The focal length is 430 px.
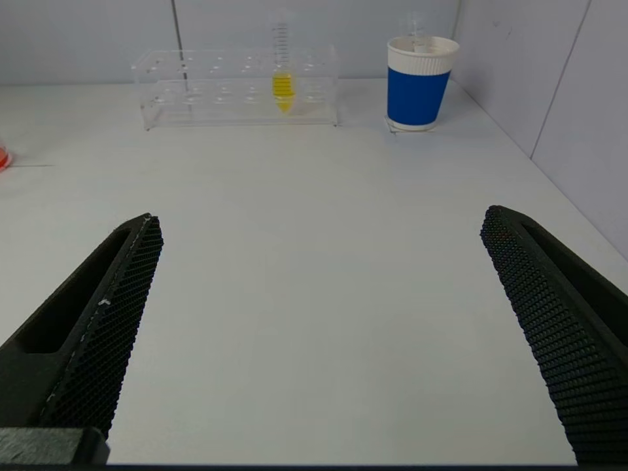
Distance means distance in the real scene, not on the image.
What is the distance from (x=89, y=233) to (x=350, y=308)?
0.225 meters

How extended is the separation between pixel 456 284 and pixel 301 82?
342 millimetres

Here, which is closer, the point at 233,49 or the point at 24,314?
the point at 24,314

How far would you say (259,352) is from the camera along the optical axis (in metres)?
0.257

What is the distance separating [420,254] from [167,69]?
0.497 metres

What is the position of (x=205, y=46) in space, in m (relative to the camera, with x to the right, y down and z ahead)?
(-0.163, -0.281, 0.629)

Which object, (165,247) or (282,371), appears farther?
(165,247)

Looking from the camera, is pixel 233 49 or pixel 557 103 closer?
pixel 557 103

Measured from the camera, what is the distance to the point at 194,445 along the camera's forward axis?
210 millimetres

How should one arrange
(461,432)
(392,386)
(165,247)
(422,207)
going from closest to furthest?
(461,432) < (392,386) < (165,247) < (422,207)

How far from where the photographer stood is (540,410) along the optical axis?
233 millimetres

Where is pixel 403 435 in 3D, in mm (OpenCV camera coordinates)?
(46, 102, 219)

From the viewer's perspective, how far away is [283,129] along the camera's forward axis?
1.682 ft

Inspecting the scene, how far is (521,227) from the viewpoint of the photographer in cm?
11.2

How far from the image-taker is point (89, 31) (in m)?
0.601

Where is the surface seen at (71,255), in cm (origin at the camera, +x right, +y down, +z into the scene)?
(-19.1, 1.6, 32.4)

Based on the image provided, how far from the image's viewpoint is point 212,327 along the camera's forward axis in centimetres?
27.2

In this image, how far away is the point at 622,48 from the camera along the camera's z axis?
33.9cm

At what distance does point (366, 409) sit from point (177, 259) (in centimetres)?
17.9

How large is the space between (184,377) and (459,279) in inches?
7.86

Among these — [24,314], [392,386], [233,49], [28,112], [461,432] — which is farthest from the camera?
[233,49]

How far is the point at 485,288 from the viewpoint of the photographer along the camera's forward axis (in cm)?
30.6

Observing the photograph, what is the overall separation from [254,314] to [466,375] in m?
0.134
